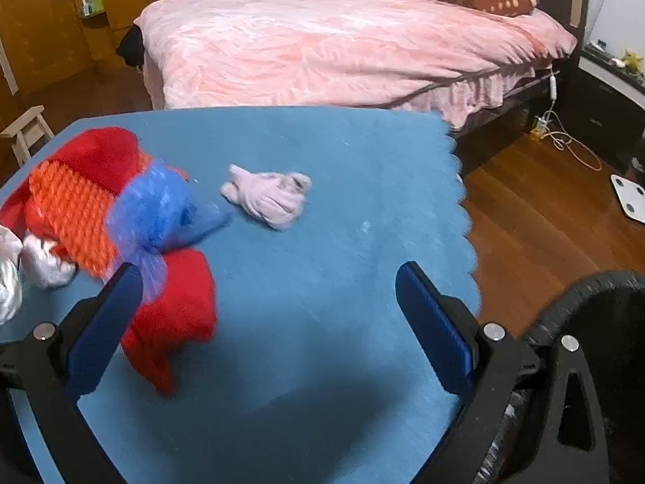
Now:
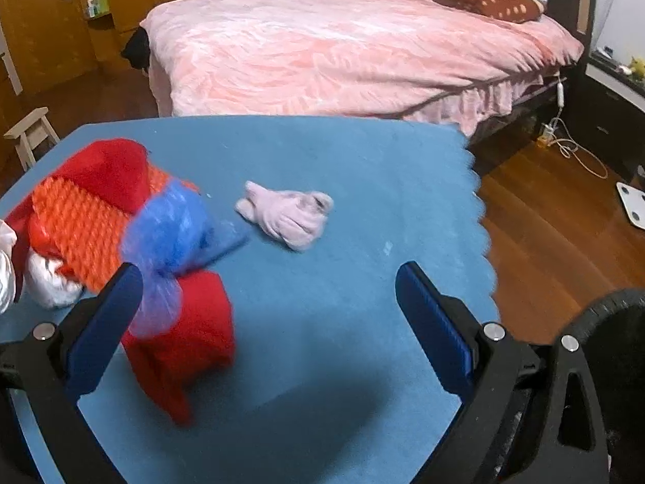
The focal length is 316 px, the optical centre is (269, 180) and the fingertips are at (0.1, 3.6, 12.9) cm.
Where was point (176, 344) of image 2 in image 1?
[160, 316]
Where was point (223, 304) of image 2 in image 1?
[207, 280]
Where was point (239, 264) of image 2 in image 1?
[222, 244]
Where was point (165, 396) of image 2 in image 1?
[150, 366]
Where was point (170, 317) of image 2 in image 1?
[154, 290]
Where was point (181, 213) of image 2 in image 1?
[162, 189]
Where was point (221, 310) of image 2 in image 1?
[205, 286]
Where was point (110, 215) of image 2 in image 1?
[101, 198]
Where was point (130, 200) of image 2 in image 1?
[119, 183]
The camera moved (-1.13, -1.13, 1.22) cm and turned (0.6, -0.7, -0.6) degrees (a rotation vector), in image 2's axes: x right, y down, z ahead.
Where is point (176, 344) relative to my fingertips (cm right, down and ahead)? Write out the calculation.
Match in image 1: (160, 316)
Lens distortion: too large to triangulate
Estimated depth: about 15.0 cm
Right of the camera: about -5.1 cm
Down from the camera: about 8.9 cm
Offset = (right, down, depth) - fingertips = (-5.1, 8.9, 15.0) - (0.1, 3.6, 12.9) = (-5.2, 5.3, 2.1) cm
Between the fingers? no
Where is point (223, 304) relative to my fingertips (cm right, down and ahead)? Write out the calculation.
Match in image 1: (207, 280)
Lens distortion: too large to triangulate
Estimated depth: about 18.9 cm
Right of the camera: about -3.0 cm
Down from the camera: about 7.9 cm
Offset = (right, down, depth) - fingertips = (-3.0, 7.9, 18.9) - (0.1, 3.6, 12.9) = (-3.1, 4.3, 6.0) cm
Between the fingers? no
